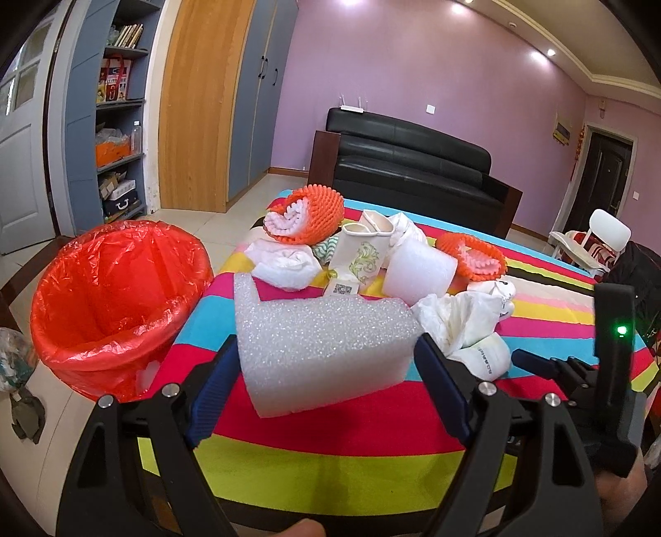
Q: Report the depth value at the foam block at <322, 343>. (Unit: meters)
A: 0.10 m
Q: Depth check: is the red-lined bin at <115, 298> in front of pixel <374, 162> from the camera's point of view?
A: yes
Q: What's the range from the camera to pixel <373, 166> in meters?
A: 1.72 m
Q: How much greater is the camera distance to pixel <441, 196> than to pixel <496, 279> in meters?
A: 1.49 m
